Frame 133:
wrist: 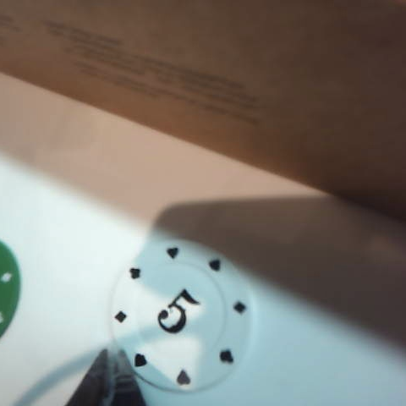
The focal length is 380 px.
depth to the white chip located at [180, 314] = 10 cm
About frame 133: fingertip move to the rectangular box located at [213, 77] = right by 2 cm, then up by 6 cm, then forward by 1 cm
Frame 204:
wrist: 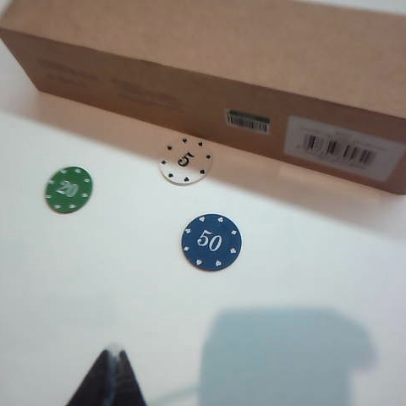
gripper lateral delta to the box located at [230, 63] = right by 5 cm
